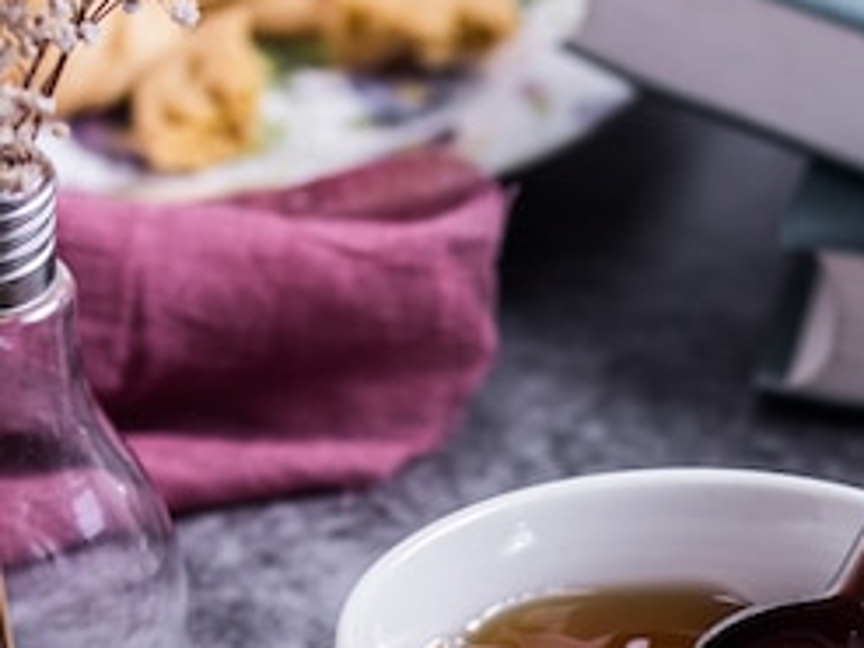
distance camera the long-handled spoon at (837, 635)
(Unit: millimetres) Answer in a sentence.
The z-distance from the camera to the long-handled spoon at (837, 635) is 677 mm.
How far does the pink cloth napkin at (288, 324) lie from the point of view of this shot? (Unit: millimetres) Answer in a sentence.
Measured from the camera, the pink cloth napkin at (288, 324) is 824 mm away.
